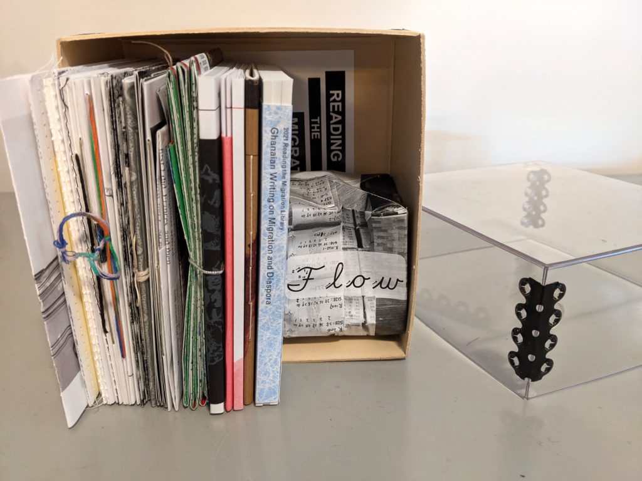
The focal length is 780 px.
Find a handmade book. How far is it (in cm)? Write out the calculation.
Position in the image: (211, 228)
Endpoints: (211, 69), (216, 413)
Apparent size = sqrt((216 - 211)**2 + (413 - 69)**2) = 344 px
Real size ~ 18.1 cm
Depth = focal length * real size / apparent size = 780 * 18.1 / 344 = 41.0 cm
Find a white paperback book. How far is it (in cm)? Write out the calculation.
Position in the image: (272, 230)
Endpoints: (267, 401), (274, 68)
Apparent size = sqrt((274 - 267)**2 + (401 - 68)**2) = 333 px
Real size ~ 18.1 cm
Depth = focal length * real size / apparent size = 780 * 18.1 / 333 = 42.4 cm
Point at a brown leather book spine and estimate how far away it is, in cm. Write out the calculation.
Position in the image: (251, 230)
Endpoints: (248, 402), (253, 69)
Apparent size = sqrt((253 - 248)**2 + (402 - 69)**2) = 333 px
Real size ~ 17.8 cm
Depth = focal length * real size / apparent size = 780 * 17.8 / 333 = 41.7 cm
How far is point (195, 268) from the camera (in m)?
0.42
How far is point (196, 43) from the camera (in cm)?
54.1
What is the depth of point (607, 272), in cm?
60.9
